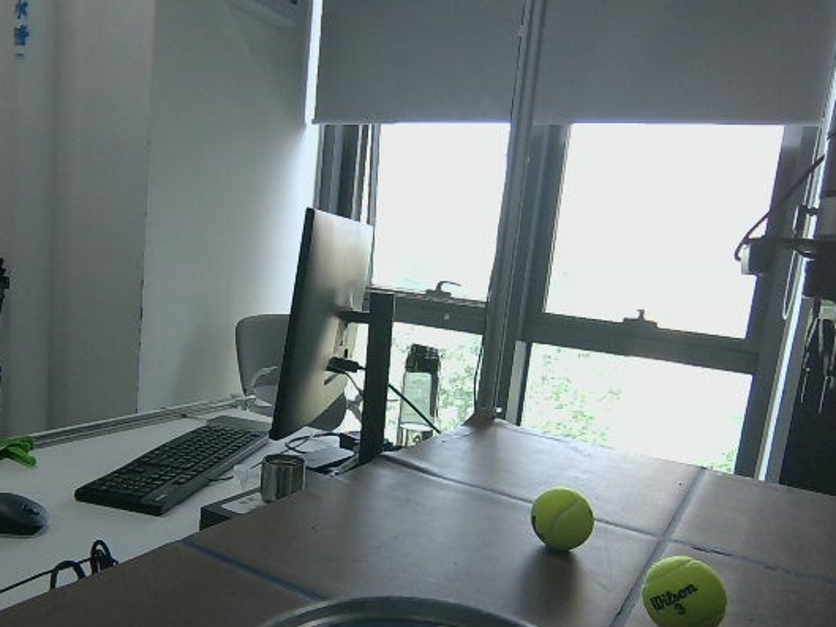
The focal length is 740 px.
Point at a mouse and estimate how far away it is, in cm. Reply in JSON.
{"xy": [3, 515], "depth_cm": 95.0}
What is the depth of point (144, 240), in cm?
220.3
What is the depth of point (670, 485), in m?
1.097
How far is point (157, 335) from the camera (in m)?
2.308
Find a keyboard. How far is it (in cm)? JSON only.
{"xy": [169, 463], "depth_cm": 123.0}
